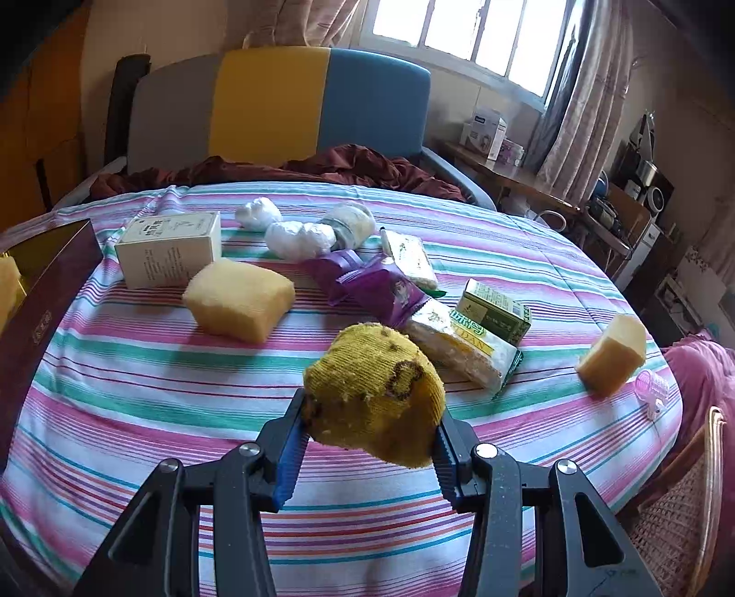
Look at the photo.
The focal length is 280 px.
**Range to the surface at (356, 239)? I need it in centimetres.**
28.3

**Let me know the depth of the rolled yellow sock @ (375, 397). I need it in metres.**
0.088

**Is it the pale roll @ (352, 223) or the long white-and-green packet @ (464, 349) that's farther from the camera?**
pale roll

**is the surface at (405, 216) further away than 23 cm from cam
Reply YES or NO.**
YES.

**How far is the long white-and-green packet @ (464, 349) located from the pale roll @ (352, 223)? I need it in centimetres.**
16.7

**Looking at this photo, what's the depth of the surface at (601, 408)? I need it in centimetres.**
20.3

